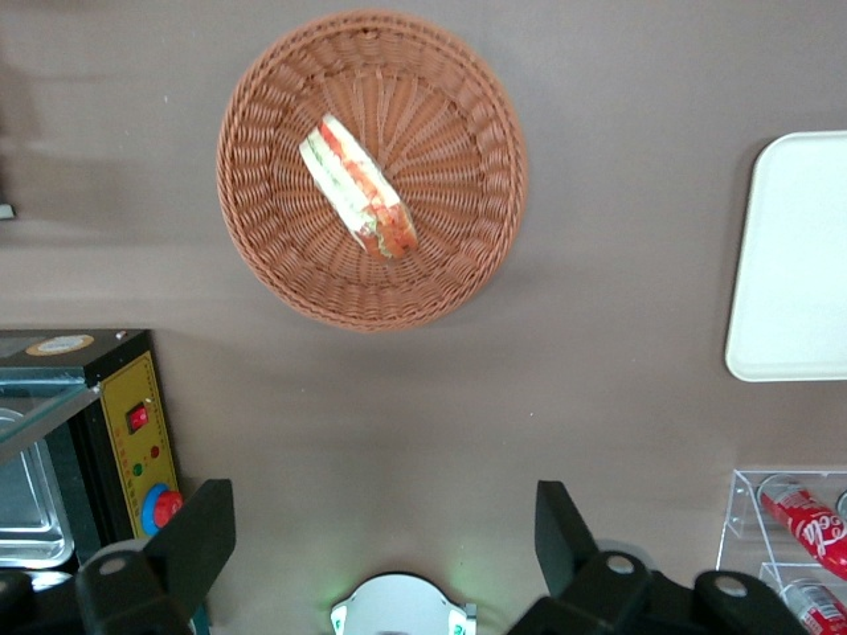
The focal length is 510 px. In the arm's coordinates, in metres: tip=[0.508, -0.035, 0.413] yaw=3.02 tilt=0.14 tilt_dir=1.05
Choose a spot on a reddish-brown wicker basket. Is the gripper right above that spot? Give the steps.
Reddish-brown wicker basket: at (421, 102)
Going straight down, the gripper lands at: (433, 264)
Gap right in the picture ≈ -0.010 m
Gap up in the picture ≈ 0.160 m
Picture right, in the arm's axes = (cos(yaw), sin(yaw)) = (cos(3.02), sin(3.02)) = (-0.993, 0.121)
Picture up, in the arm's axes = (-sin(yaw), cos(yaw)) = (-0.121, -0.993)
Move = gap right × picture right + gap up × picture up = -0.010 × (-0.993, 0.121) + 0.160 × (-0.121, -0.993) = (-0.009, -0.160) m
Goal = tip + move = (0.508, -0.035) + (-0.009, -0.160) = (0.499, -0.195) m
Length of the move = √((-0.009)² + (-0.160)²) = 0.160 m
Lined up (within 0.02 m)? 0.160 ≥ 0.02, so no
